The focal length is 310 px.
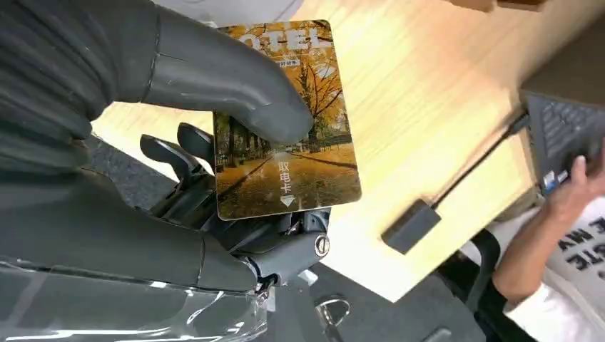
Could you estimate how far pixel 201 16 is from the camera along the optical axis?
0.791ft

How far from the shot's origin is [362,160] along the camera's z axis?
0.433 meters

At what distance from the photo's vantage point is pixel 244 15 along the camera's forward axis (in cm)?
25.5

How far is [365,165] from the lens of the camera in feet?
1.453
